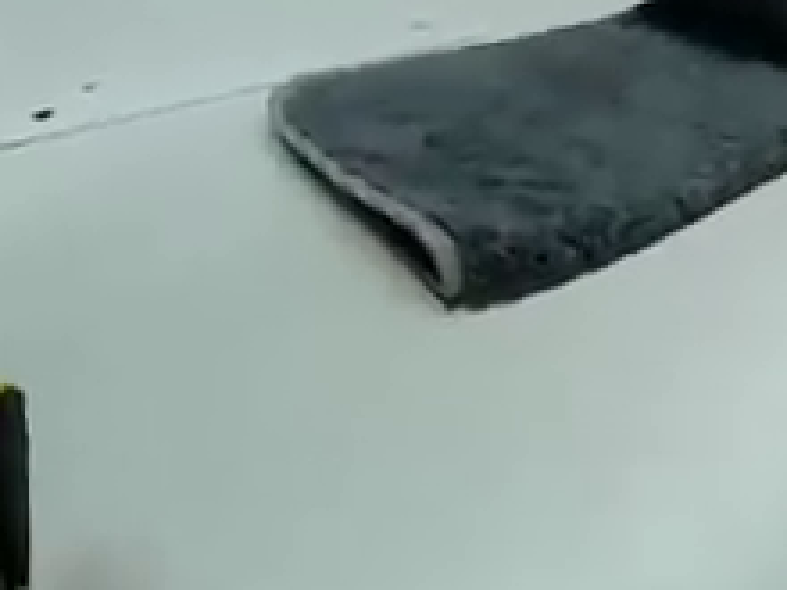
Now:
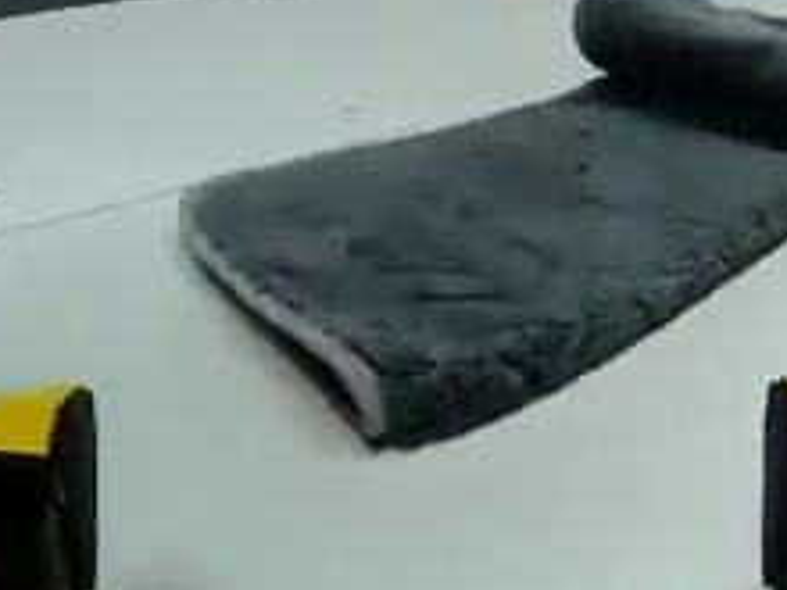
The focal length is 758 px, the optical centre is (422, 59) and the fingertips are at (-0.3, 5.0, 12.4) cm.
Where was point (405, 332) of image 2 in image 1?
[476, 209]
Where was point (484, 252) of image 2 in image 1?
[544, 149]
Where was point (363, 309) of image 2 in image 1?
[440, 189]
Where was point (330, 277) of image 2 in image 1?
[410, 163]
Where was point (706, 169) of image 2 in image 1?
[743, 93]
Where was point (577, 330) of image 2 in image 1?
[619, 218]
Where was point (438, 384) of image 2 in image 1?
[503, 253]
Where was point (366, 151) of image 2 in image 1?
[440, 57]
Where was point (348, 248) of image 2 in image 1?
[425, 141]
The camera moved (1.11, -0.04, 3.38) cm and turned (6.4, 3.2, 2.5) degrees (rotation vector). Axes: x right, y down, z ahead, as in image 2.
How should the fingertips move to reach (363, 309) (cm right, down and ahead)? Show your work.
Same point in image 1: (440, 189)
Lens distortion: small
With the camera's turn undone = (440, 189) rotated by (-6.4, -3.2, -2.5) degrees = (405, 278)
Parallax in x = 405 − 363 = 42 px
Pixels from centre = 405 − 422 = -17 px
Depth = (focal length × move right − pixels from centre × move ahead) ÷ parallax = (758 × 1.11 − (-17) × 3.38) ÷ 42 = (841.38 − (-57.46)) ÷ 42 = 898.84 ÷ 42 = 21.4 cm
Right of the camera ≈ -1.8 cm
Down from the camera ≈ 7.3 cm
From the fingertips = (right, down, depth) − fingertips = (-1.8, 7.3, 21.4) − (-0.3, 5.0, 12.4) = (-1.5, 2.3, 9.0) cm
Would the fingertips close on that exact spot? no
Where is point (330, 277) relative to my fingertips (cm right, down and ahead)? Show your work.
Same point in image 1: (410, 163)
Lens distortion: small
With the camera's turn undone = (410, 163) rotated by (-6.4, -3.2, -2.5) degrees = (373, 253)
Parallax in x = 373 − 330 = 43 px
Pixels from centre = 373 − 422 = -49 px
Depth = (focal length × move right − pixels from centre × move ahead) ÷ parallax = (758 × 1.11 − (-49) × 3.38) ÷ 43 = (841.38 − (-165.62)) ÷ 43 = 1007 ÷ 43 = 23.4 cm
Right of the camera ≈ -3.0 cm
Down from the camera ≈ 7.0 cm
From the fingertips = (right, down, depth) − fingertips = (-3.0, 7.0, 23.4) − (-0.3, 5.0, 12.4) = (-2.7, 2.0, 11.0) cm
Would the fingertips close on that exact spot? no
